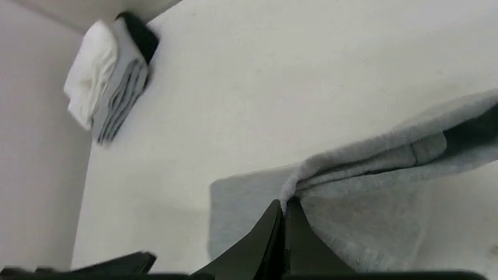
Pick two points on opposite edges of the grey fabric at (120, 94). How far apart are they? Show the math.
Actual size ≈ 18.5 cm
Opposite edges: (111, 138), (132, 39)
Size in the image = √((132 − 111)² + (138 − 39)²) = 101 px
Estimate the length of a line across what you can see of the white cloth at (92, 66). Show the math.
Actual size ≈ 18.7 cm
Opposite edges: (73, 116), (108, 26)
Size in the image = √((108 − 73)² + (116 − 26)²) = 97 px
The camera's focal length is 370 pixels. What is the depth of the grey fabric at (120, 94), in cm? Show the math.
Depth = focal length × actual size ÷ size in the image = 370 × 18.5 ÷ 101 = 67.8 cm
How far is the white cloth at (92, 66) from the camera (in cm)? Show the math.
Depth = focal length × actual size ÷ size in the image = 370 × 18.7 ÷ 97 = 71.3 cm
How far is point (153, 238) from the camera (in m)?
0.543
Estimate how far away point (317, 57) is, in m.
0.425
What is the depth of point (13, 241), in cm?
67.7
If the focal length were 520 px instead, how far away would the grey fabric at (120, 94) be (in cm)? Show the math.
Depth = focal length × actual size ÷ size in the image = 520 × 18.5 ÷ 101 = 95.2 cm
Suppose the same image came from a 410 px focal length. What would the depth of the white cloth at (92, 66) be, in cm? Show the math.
Depth = focal length × actual size ÷ size in the image = 410 × 18.7 ÷ 97 = 79.0 cm
